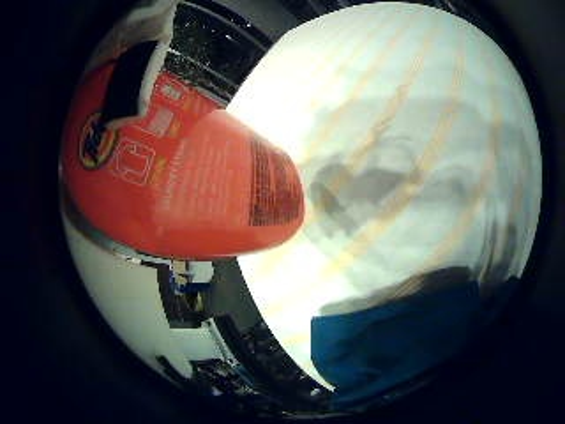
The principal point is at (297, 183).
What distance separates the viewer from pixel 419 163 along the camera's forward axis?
103 mm

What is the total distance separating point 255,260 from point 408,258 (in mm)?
225

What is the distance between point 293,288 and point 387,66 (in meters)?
0.359

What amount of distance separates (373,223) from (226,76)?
356.4 cm

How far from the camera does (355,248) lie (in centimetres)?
11.8

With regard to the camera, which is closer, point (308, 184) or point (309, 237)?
point (309, 237)

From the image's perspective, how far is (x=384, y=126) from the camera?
0.136 meters

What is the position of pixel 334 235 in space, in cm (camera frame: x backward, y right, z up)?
(-13.6, 3.7, -6.7)

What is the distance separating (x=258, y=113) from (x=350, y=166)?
0.339 meters

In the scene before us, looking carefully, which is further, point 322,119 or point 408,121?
point 322,119

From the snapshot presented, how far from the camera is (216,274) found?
172.1 cm

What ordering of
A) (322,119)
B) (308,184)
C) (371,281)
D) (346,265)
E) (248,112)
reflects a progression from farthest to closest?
(248,112) → (322,119) → (308,184) → (346,265) → (371,281)

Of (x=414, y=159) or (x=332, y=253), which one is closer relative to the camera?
(x=414, y=159)

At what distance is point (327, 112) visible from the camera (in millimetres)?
198

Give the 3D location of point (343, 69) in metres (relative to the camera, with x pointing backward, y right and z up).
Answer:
(-0.207, 0.081, 0.203)

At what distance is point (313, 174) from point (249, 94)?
0.571 metres

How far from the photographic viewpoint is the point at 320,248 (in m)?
0.141

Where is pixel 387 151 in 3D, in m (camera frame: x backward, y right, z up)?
(-0.127, 0.093, 0.026)

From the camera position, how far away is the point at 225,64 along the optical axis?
2.043 meters

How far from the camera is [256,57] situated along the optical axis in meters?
2.265

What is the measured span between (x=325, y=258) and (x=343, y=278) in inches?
1.15

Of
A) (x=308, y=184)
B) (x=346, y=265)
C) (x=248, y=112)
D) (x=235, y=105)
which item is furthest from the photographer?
(x=235, y=105)

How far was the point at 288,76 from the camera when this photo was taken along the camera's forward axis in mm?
337
